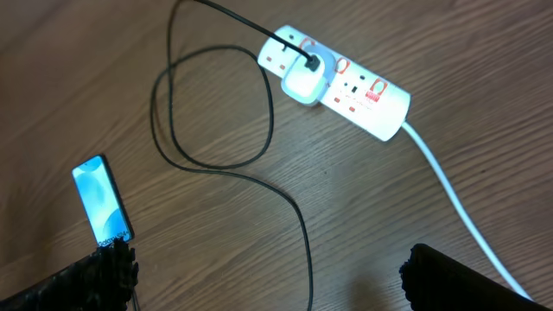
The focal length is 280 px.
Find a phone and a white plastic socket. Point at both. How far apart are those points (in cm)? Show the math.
Phone: at (108, 219), depth ≈ 47.8 cm
White plastic socket: at (356, 92), depth ≈ 34.8 cm
Difference across the image ≈ 43.1 cm
Depth difference = 47.8 - 34.8 = 13.0 cm
Total distance = √(difference across the image² + depth difference²) = √(43.1² + 13.0²) = 45.0 cm
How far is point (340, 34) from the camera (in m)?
0.38
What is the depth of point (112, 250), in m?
0.08
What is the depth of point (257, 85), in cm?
40.9
